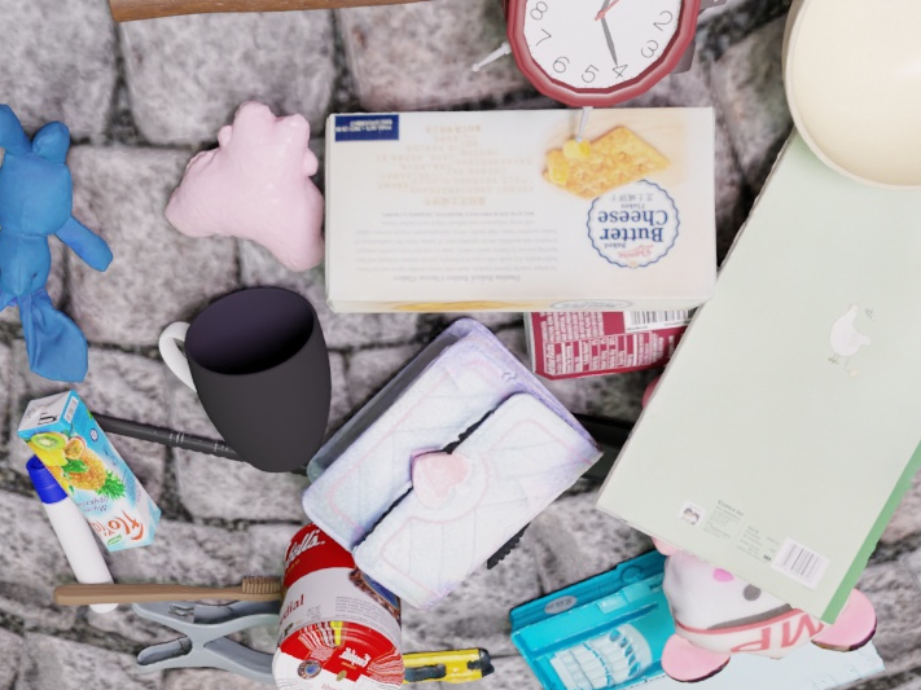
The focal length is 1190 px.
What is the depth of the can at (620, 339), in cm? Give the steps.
Edges: (524, 325), (690, 321)
Real size parallel to the image plane ≈ 10.0 cm
Apparent size = √((690 - 524)² + (325 - 321)²) = 166 px
Distance from the camera = focal length × real size / apparent size = 1190 × 10.0 / 166 = 71.7 cm
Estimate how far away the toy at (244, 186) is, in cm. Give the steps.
Edges: (293, 114), (293, 271)
Real size parallel to the image plane ≈ 9.0 cm
Apparent size = 271 - 114 = 157 px
Distance from the camera = focal length × real size / apparent size = 1190 × 9.0 / 157 = 68.2 cm
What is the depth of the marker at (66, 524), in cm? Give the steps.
Edges: (36, 456), (110, 612)
Real size parallel to the image plane ≈ 12.5 cm
Apparent size = √((110 - 36)² + (612 - 456)²) = 173 px
Distance from the camera = focal length × real size / apparent size = 1190 × 12.5 / 173 = 86.0 cm
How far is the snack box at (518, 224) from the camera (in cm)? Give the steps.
Edges: (323, 214), (715, 207)
Real size parallel to the image plane ≈ 21.7 cm
Apparent size = √((715 - 323)² + (214 - 207)²) = 392 px
Distance from the camera = focal length × real size / apparent size = 1190 × 21.7 / 392 = 65.9 cm
